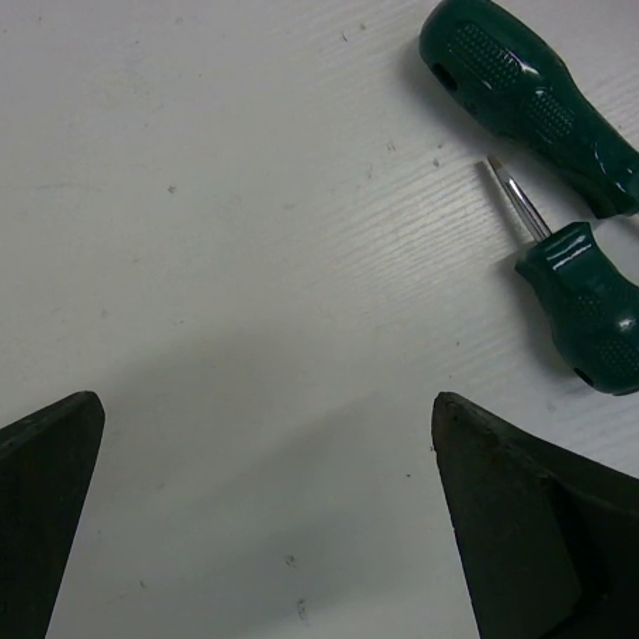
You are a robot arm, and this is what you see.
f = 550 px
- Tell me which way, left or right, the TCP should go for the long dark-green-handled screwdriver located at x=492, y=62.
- Right.
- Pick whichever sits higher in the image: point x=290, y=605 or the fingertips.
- The fingertips.
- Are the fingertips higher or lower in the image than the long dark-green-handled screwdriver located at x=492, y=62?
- Lower.
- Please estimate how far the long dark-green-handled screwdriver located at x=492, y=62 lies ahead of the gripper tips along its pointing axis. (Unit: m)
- 0.098 m.
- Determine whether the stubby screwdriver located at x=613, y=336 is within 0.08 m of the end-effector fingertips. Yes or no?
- No.
